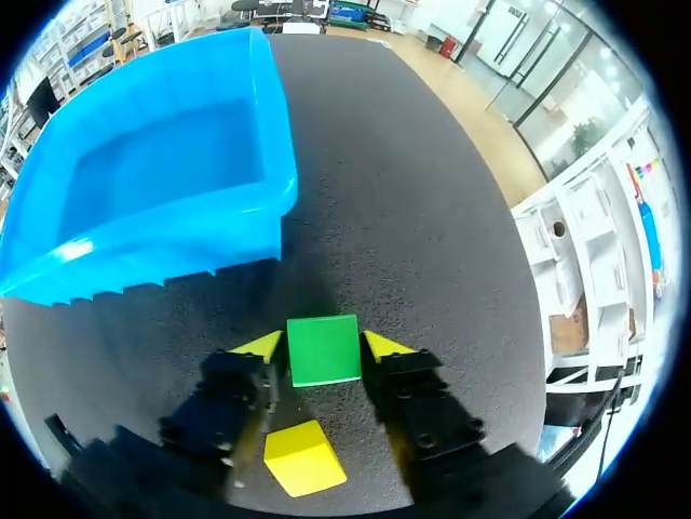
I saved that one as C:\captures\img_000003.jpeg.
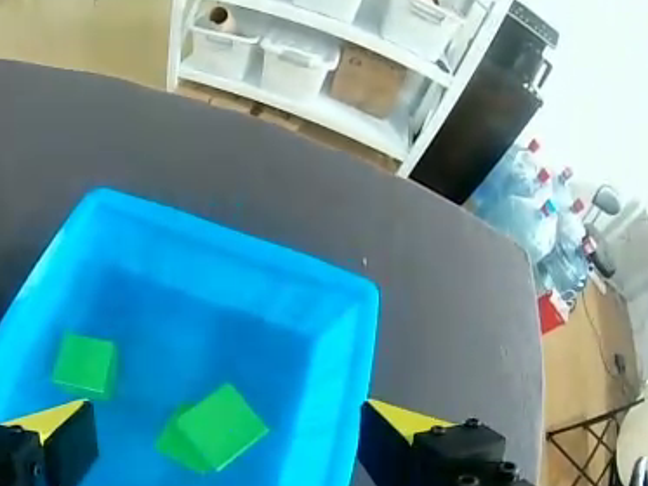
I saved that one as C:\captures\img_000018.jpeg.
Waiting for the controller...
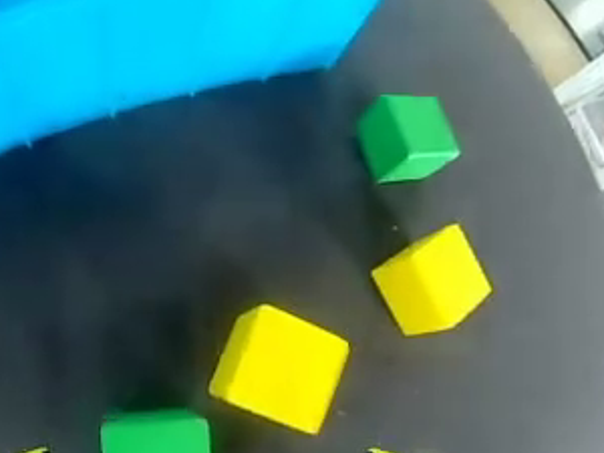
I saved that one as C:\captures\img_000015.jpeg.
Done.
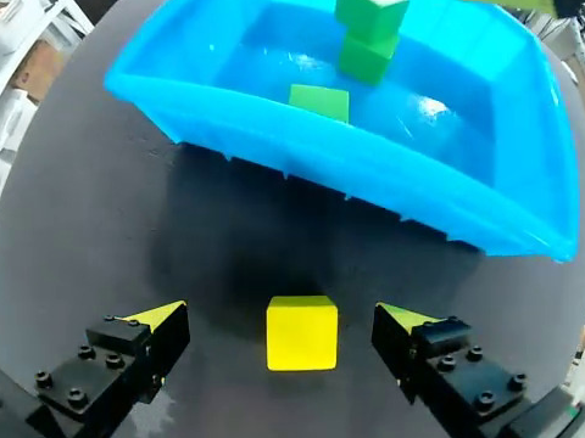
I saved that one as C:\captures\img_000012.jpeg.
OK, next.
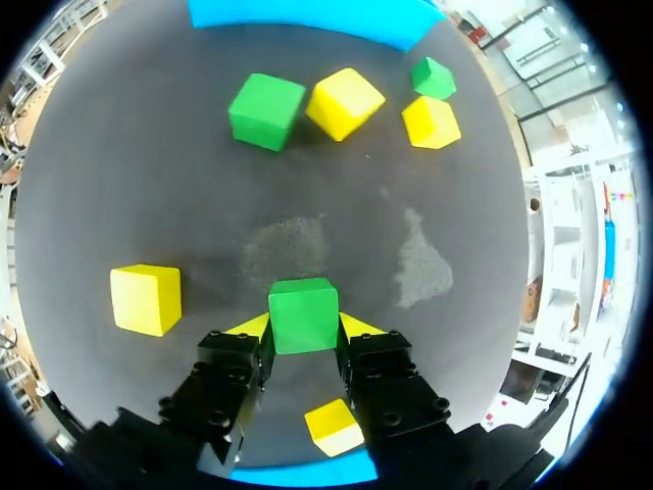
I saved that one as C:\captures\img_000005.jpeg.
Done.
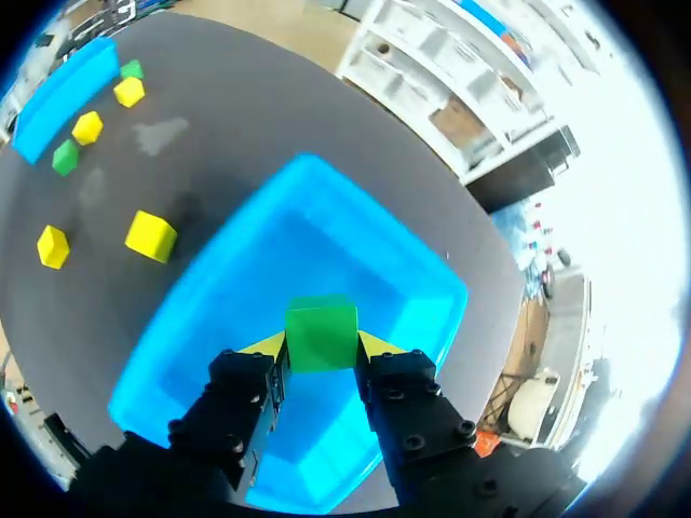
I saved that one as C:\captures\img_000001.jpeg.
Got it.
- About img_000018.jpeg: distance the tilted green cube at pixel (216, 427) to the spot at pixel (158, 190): 20.5cm
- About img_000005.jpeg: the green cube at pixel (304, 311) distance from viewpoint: 8.7cm
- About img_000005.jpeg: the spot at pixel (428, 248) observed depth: 13.3cm
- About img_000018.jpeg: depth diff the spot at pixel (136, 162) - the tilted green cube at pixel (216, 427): 14.9cm
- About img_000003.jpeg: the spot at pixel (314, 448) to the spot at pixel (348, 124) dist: 21.3cm
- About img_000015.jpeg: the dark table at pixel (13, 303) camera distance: 11.4cm
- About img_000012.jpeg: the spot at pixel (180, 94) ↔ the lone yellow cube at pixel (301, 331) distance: 10.3cm
